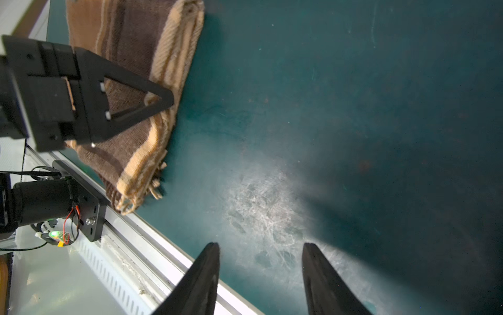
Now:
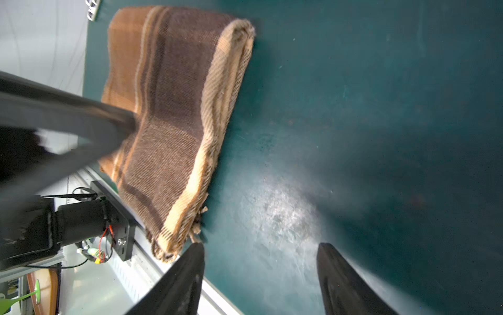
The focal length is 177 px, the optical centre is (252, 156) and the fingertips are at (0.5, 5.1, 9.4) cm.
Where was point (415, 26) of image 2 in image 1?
[369, 23]
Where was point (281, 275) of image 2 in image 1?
[253, 237]
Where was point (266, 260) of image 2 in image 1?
[239, 225]
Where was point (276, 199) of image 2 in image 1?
[251, 170]
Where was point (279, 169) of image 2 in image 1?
[254, 143]
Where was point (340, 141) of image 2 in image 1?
[307, 118]
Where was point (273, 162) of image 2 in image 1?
[249, 136]
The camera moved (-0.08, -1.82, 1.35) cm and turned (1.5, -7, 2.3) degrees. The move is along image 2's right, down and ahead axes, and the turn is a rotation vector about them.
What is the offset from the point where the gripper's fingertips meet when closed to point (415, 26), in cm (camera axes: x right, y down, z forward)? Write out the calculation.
In image 1: (369, 23)
Lens distortion: small
Without the rotation = (369, 23) rotated by (-1.5, 7, -2.3) degrees = (394, 13)
Shift in x = 394 - 415 = -21 px
Pixels from centre = 394 - 252 = 142 px
Depth = (focal length * move right - pixels from centre * move ahead) / shift = (177 * (-0.08) - 142 * 1.35) / (-21) = (-14.16 - 191.7) / (-21) = -205.86 / (-21) = 9.8 cm
Right of the camera ≈ 9.1 cm
Down from the camera ≈ -6.7 cm
From the fingertips = (right, down, depth) - fingertips = (9.1, -6.7, 9.8) - (0.5, 5.1, 9.4) = (8.6, -11.8, 0.4) cm
Between the fingers? no
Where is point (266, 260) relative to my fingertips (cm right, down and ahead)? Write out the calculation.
In image 1: (239, 225)
Lens distortion: small, but non-square pixels can throw off triangulation
Estimated depth ≈ 15.6 cm
Right of the camera ≈ 1.2 cm
Down from the camera ≈ 8.6 cm
From the fingertips = (right, down, depth) - fingertips = (1.2, 8.6, 15.6) - (0.5, 5.1, 9.4) = (0.7, 3.5, 6.2) cm
Between the fingers? no
